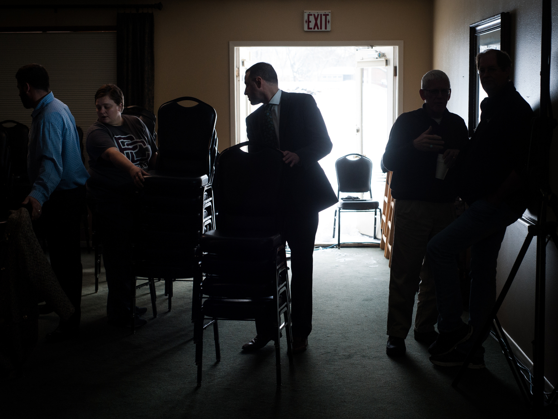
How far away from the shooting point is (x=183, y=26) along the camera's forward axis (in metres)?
5.77

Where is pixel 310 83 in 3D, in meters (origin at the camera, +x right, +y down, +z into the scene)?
(0.54, -2.15, 8.94)

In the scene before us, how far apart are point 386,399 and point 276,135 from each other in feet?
4.68

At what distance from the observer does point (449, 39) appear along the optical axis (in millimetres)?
4889

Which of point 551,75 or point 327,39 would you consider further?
point 327,39

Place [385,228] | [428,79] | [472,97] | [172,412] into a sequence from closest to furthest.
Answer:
[172,412]
[428,79]
[472,97]
[385,228]

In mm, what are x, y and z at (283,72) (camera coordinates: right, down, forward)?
(72, -2325, 8909)

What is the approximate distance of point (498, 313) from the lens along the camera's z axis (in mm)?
3181

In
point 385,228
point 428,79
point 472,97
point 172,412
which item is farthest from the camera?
point 385,228

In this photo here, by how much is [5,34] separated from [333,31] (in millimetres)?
3715

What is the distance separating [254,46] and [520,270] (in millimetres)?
4020

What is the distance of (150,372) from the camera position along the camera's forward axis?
2.69 meters

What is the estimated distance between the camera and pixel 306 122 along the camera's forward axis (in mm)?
2814

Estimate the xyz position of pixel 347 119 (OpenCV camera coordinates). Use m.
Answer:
(1.14, -1.50, 8.77)

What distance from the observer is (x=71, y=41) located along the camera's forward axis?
586 centimetres

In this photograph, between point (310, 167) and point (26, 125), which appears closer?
point (310, 167)

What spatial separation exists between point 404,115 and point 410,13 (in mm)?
3420

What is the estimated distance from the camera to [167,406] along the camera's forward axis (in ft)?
7.62

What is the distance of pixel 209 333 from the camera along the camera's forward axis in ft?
10.7

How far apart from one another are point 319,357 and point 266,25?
4083 millimetres

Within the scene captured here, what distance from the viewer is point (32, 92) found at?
3002 millimetres

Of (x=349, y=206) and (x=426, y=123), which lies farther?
(x=349, y=206)

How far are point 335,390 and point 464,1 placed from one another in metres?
3.35
